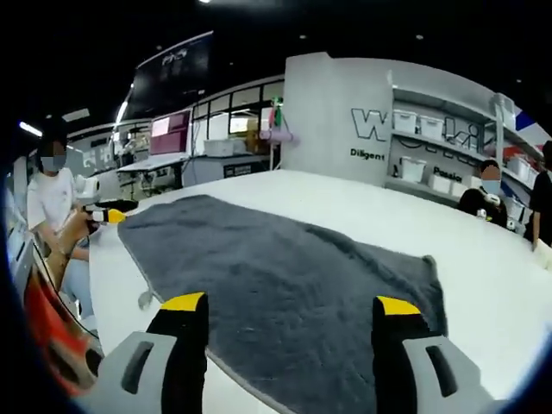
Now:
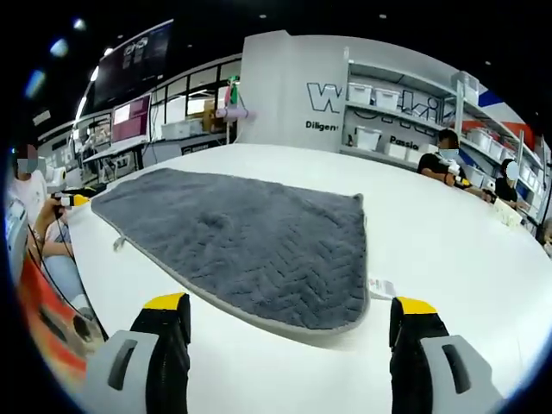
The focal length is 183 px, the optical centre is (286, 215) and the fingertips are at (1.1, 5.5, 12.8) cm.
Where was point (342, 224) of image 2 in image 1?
[422, 302]
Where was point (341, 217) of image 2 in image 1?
[420, 292]
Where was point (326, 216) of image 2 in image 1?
[408, 290]
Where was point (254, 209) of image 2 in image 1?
[318, 271]
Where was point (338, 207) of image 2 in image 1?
[411, 275]
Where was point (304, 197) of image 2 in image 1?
[381, 261]
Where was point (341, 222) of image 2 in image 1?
[421, 299]
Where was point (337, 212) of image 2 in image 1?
[414, 284]
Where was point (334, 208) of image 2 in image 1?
[408, 277]
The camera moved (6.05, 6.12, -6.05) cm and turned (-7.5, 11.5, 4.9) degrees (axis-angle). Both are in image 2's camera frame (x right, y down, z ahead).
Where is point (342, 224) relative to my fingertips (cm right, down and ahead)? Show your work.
Same point in image 1: (422, 302)
Lens distortion: too large to triangulate
Depth by eye: about 28.3 cm
Right of the camera: about 9.1 cm
Down from the camera: about 1.5 cm
Offset = (right, down, depth) - fingertips = (9.1, 1.5, 28.3) - (1.1, 5.5, 12.8) = (8.0, -4.0, 15.5) cm
Between the fingers? no
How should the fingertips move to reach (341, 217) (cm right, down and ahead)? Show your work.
Same point in image 1: (420, 292)
Lens distortion: too large to triangulate
Depth by eye: about 29.8 cm
Right of the camera: about 9.4 cm
Down from the camera: about 0.4 cm
Offset = (right, down, depth) - fingertips = (9.4, 0.4, 29.8) - (1.1, 5.5, 12.8) = (8.3, -5.1, 17.0) cm
Between the fingers? no
